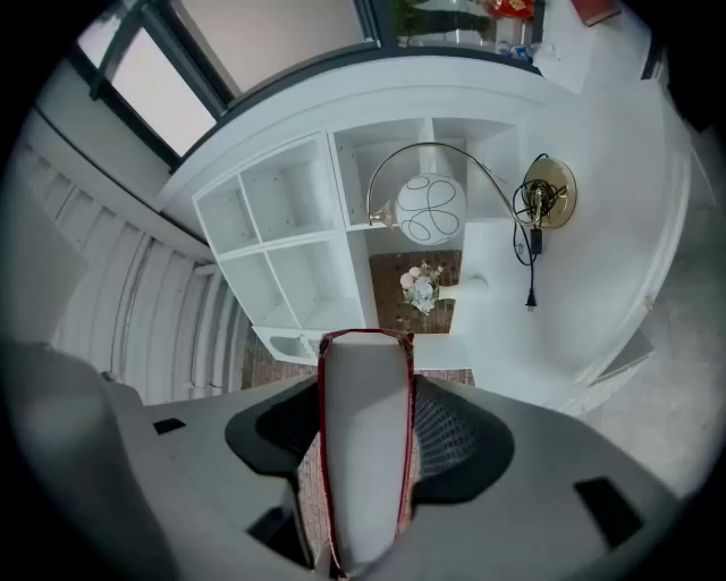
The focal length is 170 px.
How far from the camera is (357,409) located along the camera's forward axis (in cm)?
9.8

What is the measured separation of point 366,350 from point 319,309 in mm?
903

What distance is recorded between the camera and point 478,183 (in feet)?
1.823

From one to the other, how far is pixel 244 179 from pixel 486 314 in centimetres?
111.8

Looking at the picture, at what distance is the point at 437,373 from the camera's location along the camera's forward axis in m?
1.093

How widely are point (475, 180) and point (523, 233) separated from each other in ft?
1.048

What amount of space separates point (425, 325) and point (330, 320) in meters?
0.692

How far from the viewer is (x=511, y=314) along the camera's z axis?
0.487 m

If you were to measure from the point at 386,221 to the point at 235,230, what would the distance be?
0.878 meters

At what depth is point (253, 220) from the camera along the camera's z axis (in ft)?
1.839

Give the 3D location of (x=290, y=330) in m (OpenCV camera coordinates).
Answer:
(-0.397, 0.210, 0.854)

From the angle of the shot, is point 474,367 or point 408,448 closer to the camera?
point 408,448

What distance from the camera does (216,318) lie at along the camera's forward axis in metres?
1.242

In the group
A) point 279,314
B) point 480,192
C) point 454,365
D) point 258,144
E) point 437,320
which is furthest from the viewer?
point 437,320

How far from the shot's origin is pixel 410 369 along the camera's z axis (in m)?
0.102

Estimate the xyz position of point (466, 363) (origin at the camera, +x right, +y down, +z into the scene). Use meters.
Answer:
(0.543, 0.394, 0.817)

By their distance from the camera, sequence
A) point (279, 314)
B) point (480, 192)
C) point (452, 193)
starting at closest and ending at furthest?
1. point (452, 193)
2. point (480, 192)
3. point (279, 314)

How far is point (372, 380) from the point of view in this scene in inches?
3.96

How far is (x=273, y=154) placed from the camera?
0.428 meters

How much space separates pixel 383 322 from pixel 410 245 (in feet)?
2.130

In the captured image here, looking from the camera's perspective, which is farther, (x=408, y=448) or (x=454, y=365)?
(x=454, y=365)

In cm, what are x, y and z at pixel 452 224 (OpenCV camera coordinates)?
(15.6, -12.2, 28.4)

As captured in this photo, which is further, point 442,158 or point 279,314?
point 279,314
